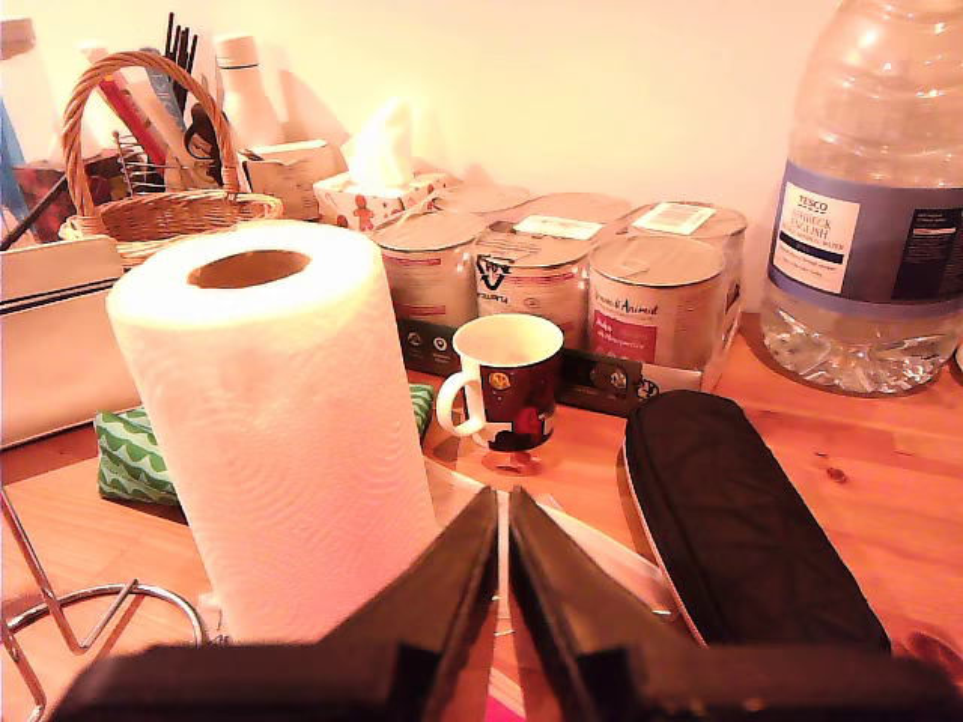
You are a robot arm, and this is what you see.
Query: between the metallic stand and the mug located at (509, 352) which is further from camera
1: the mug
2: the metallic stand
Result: 1: the mug
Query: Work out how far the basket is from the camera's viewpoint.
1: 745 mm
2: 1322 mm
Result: 1: 745 mm
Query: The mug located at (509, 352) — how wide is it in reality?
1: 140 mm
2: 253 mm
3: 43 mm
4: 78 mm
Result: 4: 78 mm
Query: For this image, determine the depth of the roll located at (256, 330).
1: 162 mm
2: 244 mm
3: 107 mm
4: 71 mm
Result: 2: 244 mm
